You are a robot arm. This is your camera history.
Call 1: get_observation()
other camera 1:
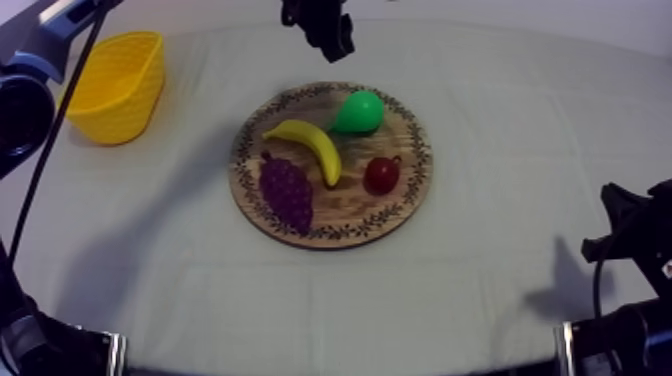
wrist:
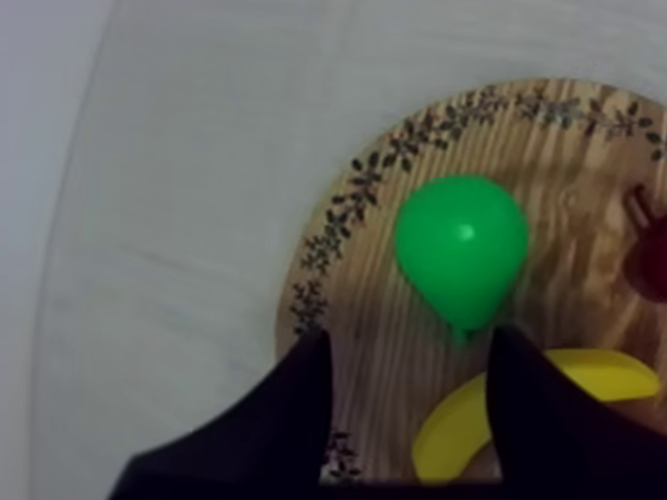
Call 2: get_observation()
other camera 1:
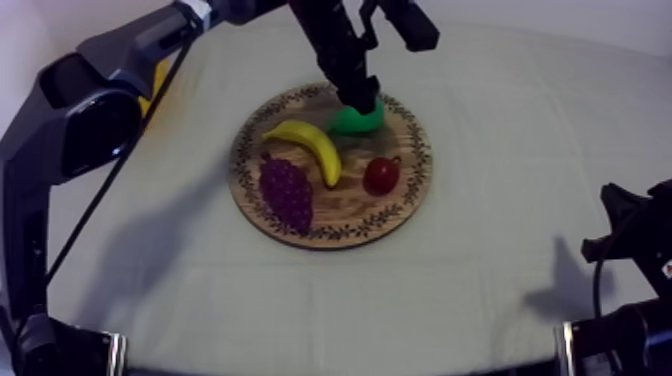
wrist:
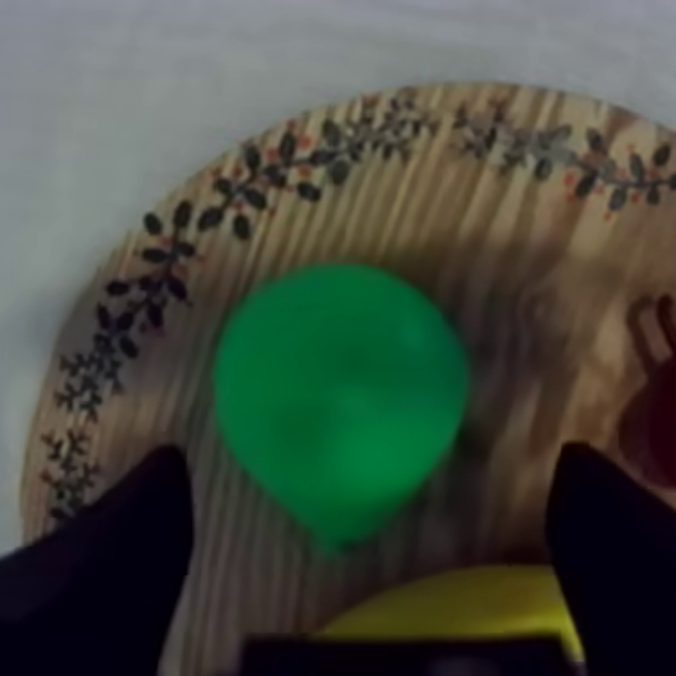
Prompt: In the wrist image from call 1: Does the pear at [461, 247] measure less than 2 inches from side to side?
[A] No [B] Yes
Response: A

